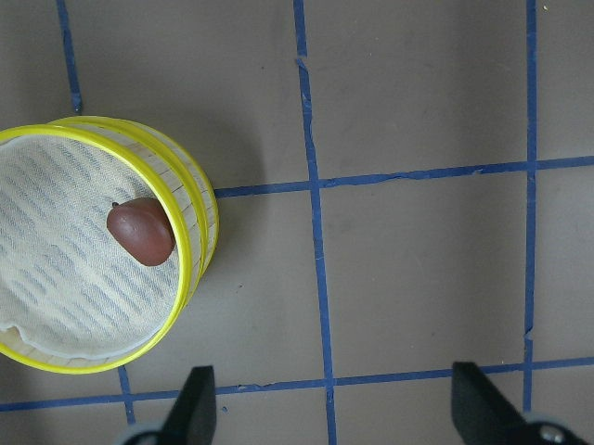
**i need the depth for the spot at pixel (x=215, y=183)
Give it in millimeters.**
472mm

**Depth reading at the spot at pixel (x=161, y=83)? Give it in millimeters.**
453mm

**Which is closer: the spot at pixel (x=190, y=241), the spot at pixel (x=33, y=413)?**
the spot at pixel (x=190, y=241)

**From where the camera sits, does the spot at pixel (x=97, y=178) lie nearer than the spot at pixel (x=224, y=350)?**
yes

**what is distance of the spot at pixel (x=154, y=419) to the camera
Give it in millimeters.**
528mm

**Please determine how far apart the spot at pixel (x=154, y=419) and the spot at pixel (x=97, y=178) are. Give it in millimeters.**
318mm

